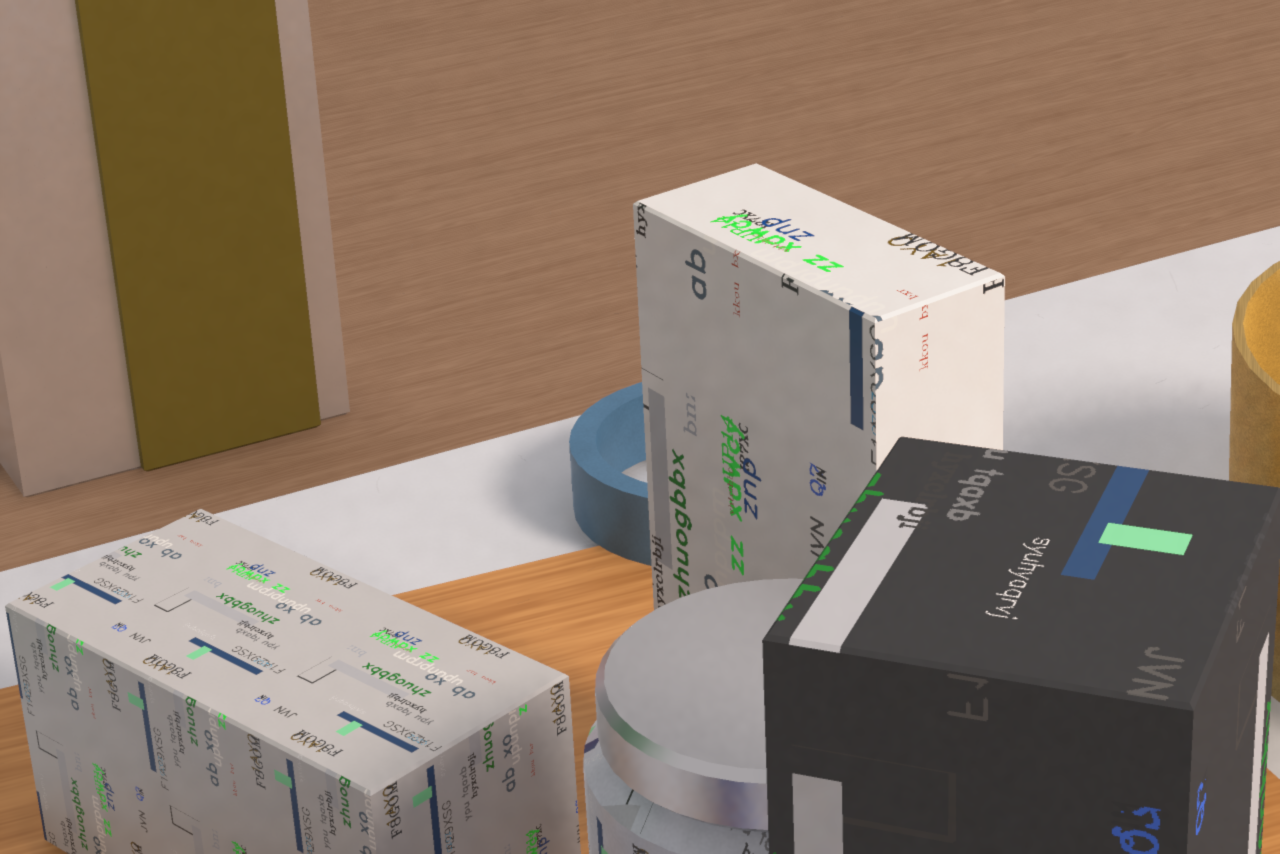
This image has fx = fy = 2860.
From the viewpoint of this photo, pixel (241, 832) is 0.695 meters away.
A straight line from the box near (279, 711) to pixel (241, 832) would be 0.035 meters long.
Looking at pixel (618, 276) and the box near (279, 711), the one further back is pixel (618, 276).
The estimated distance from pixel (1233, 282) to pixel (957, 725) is 0.644 meters.
